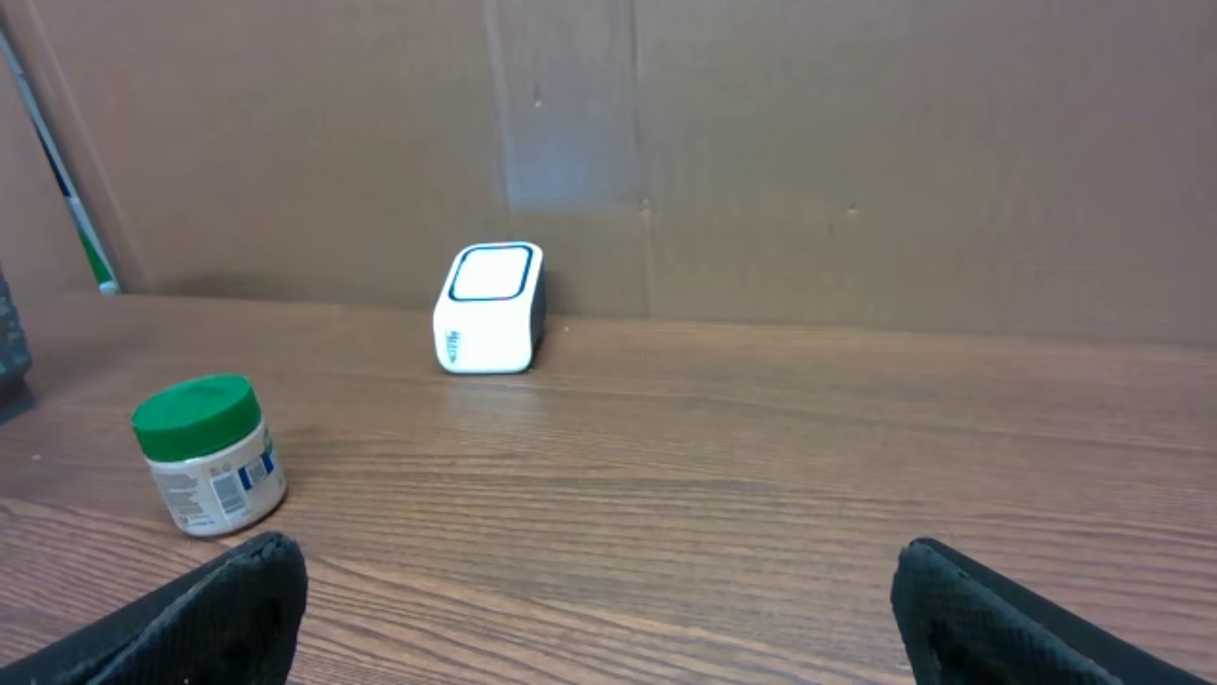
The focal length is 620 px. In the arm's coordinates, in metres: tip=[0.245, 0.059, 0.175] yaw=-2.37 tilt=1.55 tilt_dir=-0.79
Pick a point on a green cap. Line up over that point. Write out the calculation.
Green cap: at (200, 415)
Spot straight below the gripper: below the image
Offset right in the image ≈ -0.253 m
Offset up in the image ≈ 0.239 m
Image right, in the arm's axes = (cos(yaw), sin(yaw)) = (cos(-2.37), sin(-2.37)) = (-0.717, -0.697)
Image up, in the arm's axes = (-sin(yaw), cos(yaw)) = (0.697, -0.717)
Move = offset right * image right + offset up * image up = -0.253 * (-0.717, -0.697) + 0.239 * (0.697, -0.717) = (0.348, 0.005) m
Target = tip + move = (0.245, 0.059) + (0.348, 0.005) = (0.593, 0.064) m
Distance to move = sqrt(0.348^2 + 0.005^2) = 0.348 m
Lined up to begin with (within 0.02 m)? 0.348 >= 0.02, so no
